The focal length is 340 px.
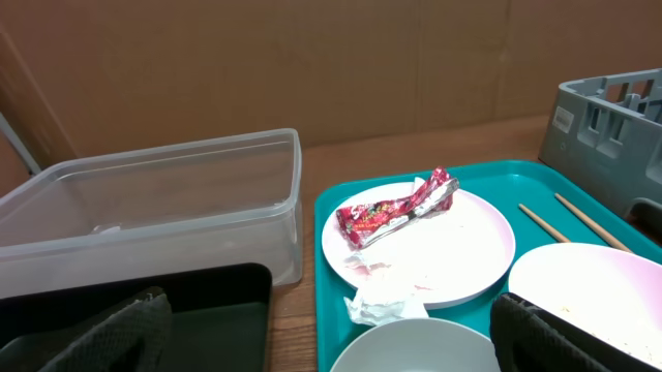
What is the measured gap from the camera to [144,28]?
52.1 centimetres

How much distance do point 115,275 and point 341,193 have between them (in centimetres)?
26.6

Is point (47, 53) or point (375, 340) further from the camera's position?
point (47, 53)

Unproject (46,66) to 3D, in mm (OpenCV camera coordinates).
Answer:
(-474, -201, 552)

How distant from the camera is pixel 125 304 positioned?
0.259 ft

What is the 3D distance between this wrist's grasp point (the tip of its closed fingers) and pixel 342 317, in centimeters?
20.7

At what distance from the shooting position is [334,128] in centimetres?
60.8

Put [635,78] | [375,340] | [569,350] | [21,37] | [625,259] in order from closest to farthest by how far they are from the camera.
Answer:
[569,350] < [375,340] < [625,259] < [635,78] < [21,37]

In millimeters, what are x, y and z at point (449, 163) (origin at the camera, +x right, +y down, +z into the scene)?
(176, -36, 502)

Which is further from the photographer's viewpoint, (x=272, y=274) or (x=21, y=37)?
(x=21, y=37)

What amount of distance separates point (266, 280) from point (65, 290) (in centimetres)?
17.6

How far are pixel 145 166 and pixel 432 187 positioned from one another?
0.353 metres

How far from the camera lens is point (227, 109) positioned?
1.929 ft

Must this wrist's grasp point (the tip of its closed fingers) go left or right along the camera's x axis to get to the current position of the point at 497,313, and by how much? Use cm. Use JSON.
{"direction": "right", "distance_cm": 4.7}

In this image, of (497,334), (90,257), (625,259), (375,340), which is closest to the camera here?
(497,334)

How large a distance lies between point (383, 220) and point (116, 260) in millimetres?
247

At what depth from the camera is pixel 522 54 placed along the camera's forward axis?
1.818 feet

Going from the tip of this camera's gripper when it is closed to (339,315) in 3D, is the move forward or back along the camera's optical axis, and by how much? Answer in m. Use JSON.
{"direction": "forward", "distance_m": 0.193}

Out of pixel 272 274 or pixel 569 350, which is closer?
pixel 569 350

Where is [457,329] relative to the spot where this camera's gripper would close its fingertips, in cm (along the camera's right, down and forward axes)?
(8.1, 5.7, 11.8)

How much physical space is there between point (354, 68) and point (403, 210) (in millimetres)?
297

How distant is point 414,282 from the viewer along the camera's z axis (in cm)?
30.3

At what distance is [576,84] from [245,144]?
1.422ft

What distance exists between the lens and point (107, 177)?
42.6 centimetres

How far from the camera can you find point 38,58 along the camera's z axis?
0.545m

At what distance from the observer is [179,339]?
28.7 centimetres

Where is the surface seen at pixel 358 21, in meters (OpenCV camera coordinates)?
(0.041, -0.258, 0.518)
